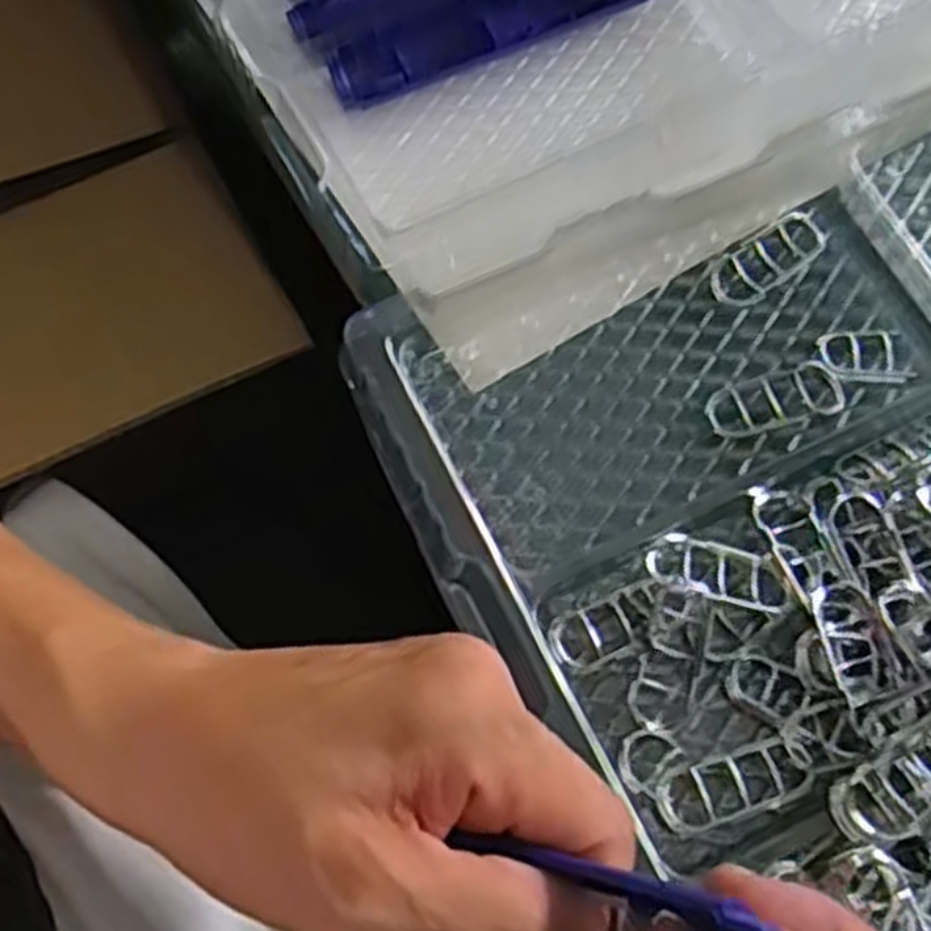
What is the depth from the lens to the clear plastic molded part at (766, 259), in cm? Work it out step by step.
Edge pixels: (712, 296), (818, 226)
Physical size across the line of sight ~ 5.1 cm
Apparent size = sqrt((818 - 712)**2 + (296 - 226)**2) = 127 px
Focal length ~ 1050 px
Distance from the camera = focal length * physical size / apparent size = 1050 * 5.1 / 127 = 42.2 cm
